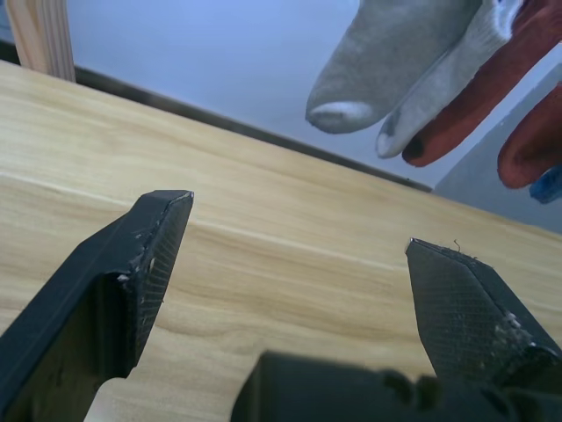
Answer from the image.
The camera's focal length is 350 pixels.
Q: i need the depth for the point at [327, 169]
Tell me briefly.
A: Roughly 334 millimeters from the viewpoint.
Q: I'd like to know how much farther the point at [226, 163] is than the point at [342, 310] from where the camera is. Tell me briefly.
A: 83 millimeters, approximately.
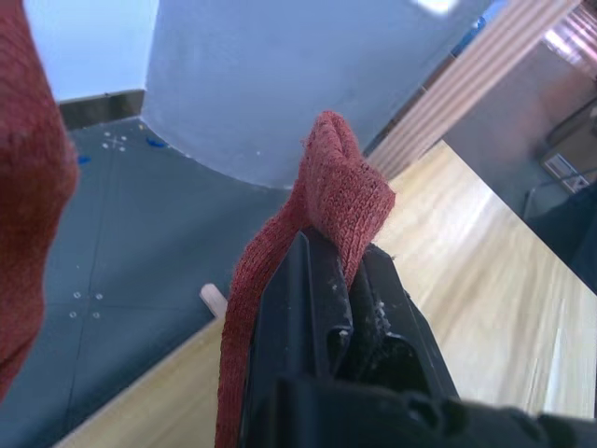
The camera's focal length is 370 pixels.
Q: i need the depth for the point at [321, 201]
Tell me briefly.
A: Roughly 83 millimeters from the viewpoint.
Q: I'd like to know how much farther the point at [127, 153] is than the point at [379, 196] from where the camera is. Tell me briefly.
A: 923 millimeters, approximately.
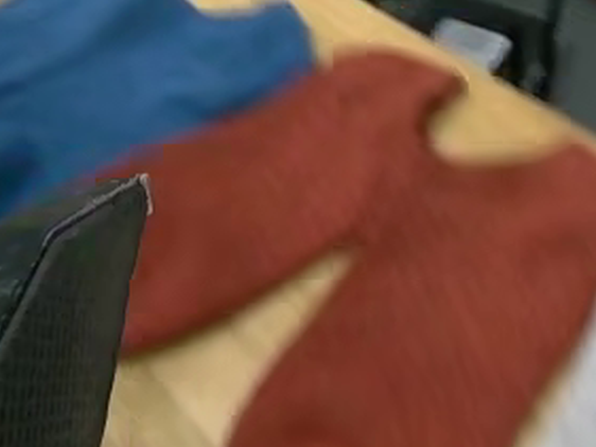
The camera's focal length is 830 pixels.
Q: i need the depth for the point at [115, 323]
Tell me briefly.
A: Roughly 97 millimeters from the viewpoint.
